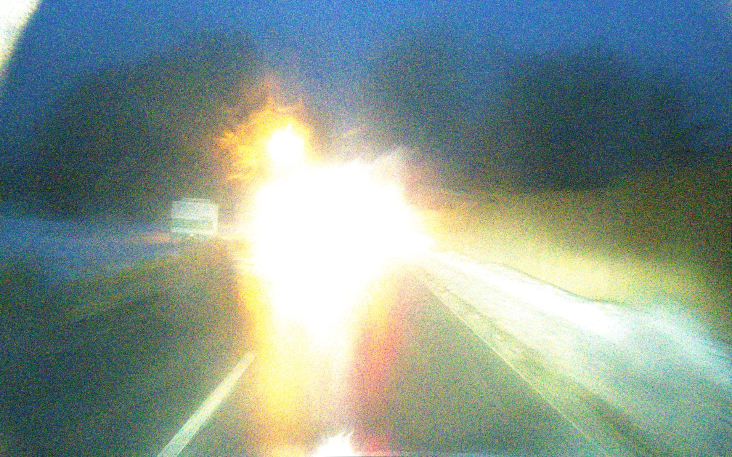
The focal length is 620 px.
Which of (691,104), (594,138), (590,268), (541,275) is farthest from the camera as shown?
(594,138)

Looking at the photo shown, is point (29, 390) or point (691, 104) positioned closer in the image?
point (29, 390)

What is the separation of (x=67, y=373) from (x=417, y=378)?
11.7 ft

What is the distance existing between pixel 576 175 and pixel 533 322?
57.4m

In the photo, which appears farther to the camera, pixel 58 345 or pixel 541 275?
pixel 541 275

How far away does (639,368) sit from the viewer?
6260mm

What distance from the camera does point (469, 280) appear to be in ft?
52.8

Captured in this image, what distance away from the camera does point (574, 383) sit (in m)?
5.71

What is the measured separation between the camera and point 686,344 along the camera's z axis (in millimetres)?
6804

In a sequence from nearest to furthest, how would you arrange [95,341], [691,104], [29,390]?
[29,390] < [95,341] < [691,104]

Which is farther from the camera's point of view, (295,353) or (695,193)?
(695,193)

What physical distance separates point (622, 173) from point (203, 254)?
16974 mm

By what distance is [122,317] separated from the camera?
32.6 ft

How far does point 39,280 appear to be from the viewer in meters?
13.1

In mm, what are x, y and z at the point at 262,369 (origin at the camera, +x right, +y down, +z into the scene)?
(-1183, 1489, 6631)

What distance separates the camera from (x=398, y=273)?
19225mm

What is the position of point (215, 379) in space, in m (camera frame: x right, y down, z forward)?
(-1.60, 1.51, 6.30)

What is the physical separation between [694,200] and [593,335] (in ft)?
7.07

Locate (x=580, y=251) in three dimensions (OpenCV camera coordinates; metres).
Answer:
(4.10, 0.51, 12.12)

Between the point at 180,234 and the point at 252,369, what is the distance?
25.9 m

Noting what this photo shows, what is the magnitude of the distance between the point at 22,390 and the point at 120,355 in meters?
1.65

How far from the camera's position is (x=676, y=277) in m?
8.47

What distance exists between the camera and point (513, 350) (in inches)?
288
